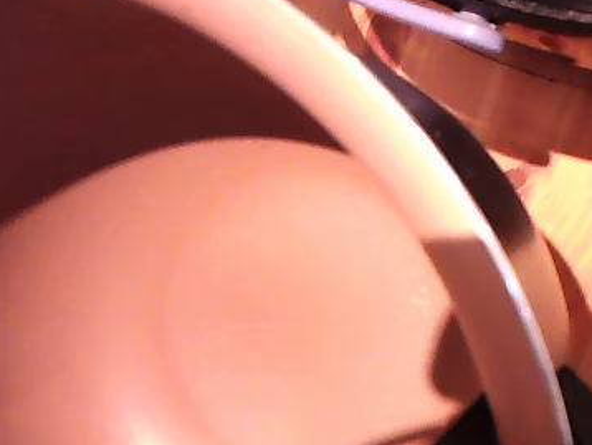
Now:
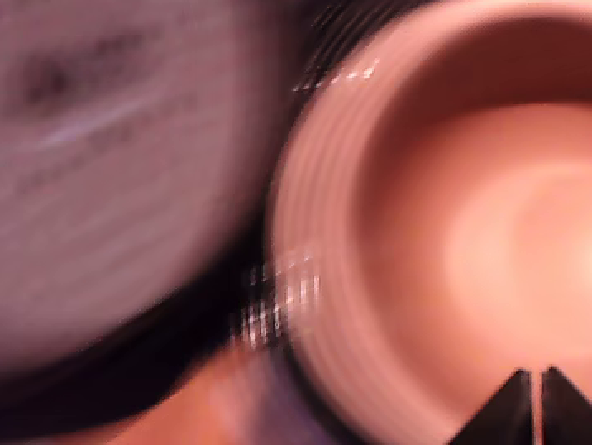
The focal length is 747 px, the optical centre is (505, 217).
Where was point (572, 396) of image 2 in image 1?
on the gripper
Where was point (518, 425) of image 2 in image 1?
on the gripper
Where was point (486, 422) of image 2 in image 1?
on the gripper
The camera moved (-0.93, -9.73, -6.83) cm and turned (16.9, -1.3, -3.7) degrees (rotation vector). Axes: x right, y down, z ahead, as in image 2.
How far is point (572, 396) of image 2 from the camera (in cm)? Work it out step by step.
Same point in image 1: it moves with the camera, so can't triangulate
Estimated depth: about 11.7 cm
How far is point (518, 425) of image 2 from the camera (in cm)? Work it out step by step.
Same point in image 1: it moves with the camera, so can't triangulate
Estimated depth: about 10.8 cm
